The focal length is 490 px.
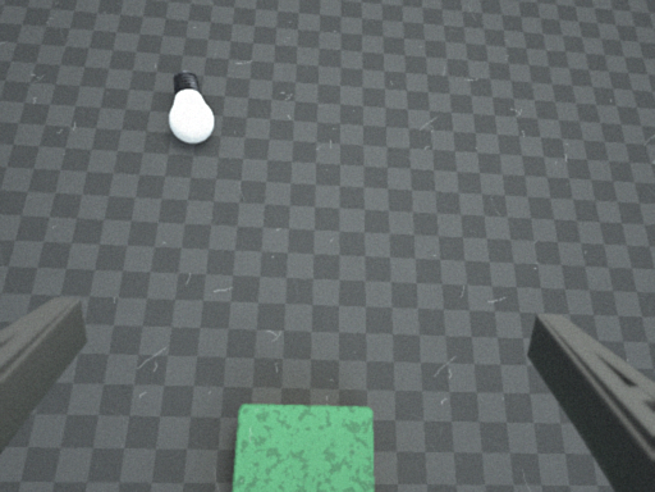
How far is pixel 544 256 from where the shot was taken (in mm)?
333

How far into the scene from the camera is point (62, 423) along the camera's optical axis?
0.27 meters

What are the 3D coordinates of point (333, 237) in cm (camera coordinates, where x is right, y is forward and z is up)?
(0.4, 32.3, 0.5)

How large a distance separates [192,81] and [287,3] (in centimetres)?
11.7

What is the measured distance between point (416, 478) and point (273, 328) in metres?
0.12

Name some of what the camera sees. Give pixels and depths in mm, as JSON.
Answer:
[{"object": "bulb", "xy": [189, 109], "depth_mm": 314}]

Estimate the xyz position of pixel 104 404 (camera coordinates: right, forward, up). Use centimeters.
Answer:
(-12.6, 27.5, -8.9)

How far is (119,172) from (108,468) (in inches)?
7.12

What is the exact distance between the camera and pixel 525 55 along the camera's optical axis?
0.39m

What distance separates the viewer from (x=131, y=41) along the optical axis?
363mm

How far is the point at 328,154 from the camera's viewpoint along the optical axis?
0.34m

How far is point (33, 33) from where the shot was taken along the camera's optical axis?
35.7 centimetres

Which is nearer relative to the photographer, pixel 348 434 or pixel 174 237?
pixel 348 434

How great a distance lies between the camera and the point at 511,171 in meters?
0.35

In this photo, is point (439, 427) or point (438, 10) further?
point (438, 10)

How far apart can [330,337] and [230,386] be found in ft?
0.21

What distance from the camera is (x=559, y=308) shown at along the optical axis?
1.051 feet

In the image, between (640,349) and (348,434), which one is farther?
(640,349)
